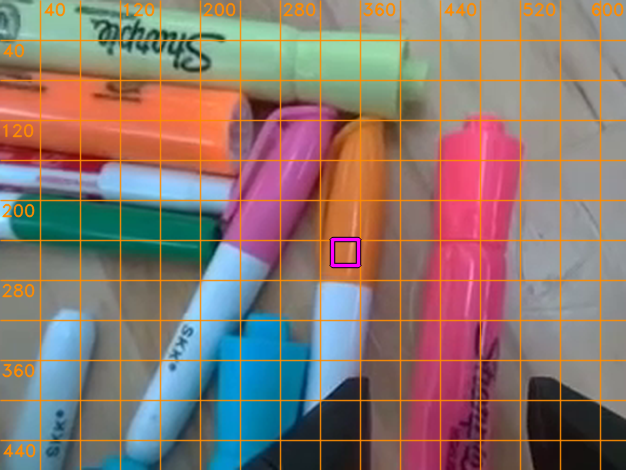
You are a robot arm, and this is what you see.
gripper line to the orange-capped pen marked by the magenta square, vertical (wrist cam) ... Up: 18 mm
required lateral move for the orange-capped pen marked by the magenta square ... Left
